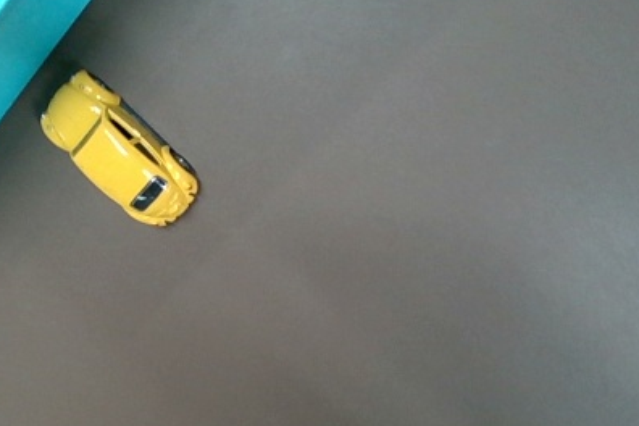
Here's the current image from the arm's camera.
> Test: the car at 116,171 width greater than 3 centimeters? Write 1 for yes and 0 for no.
1
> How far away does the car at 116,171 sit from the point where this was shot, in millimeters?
369 millimeters
